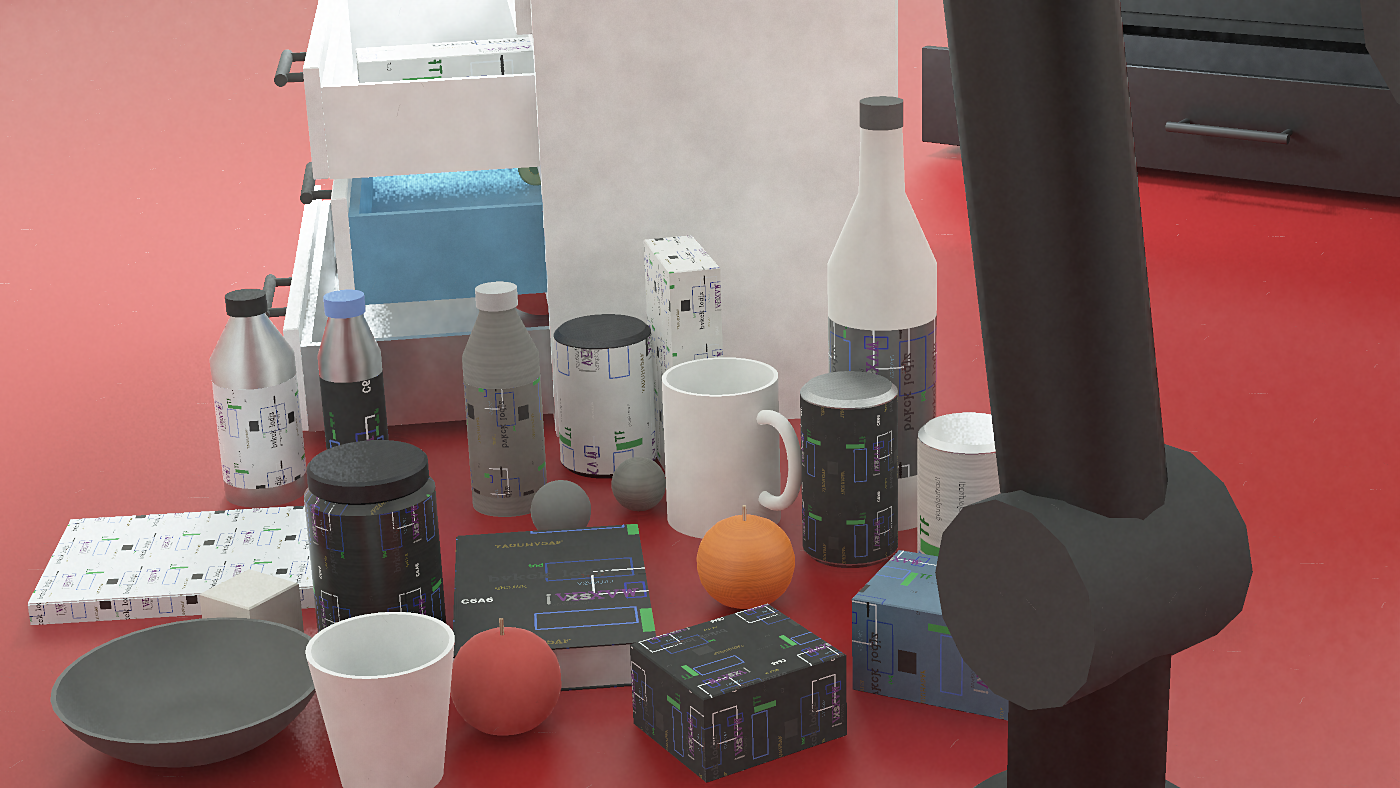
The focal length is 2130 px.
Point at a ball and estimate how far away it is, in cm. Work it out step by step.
Pixel: (638, 483)
Opposite edges: (612, 484), (665, 484)
Size in pixels = 665 − 612 = 53 px
Physical size ≈ 3.8 cm
Depth = focal length × physical size ÷ size in pixels = 2130 × 3.8 ÷ 53 = 152.7 cm
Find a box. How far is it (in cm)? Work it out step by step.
Pixel: (738, 691)
Opposite edges: (634, 723), (845, 660)
Size in pixels = √((845 − 634)² + (723 − 660)²) = 220 px
Physical size ≈ 13.0 cm
Depth = focal length × physical size ÷ size in pixels = 2130 × 13.0 ÷ 220 = 125.9 cm
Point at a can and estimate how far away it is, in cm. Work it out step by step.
Pixel: (604, 393)
Opposite edges: (601, 314), (608, 477)
Size in pixels = √((608 − 601)² + (477 − 314)²) = 163 px
Physical size ≈ 12.4 cm
Depth = focal length × physical size ÷ size in pixels = 2130 × 12.4 ÷ 163 = 162.0 cm
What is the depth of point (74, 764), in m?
1.235
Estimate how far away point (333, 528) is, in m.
1.305
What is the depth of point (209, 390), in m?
1.841
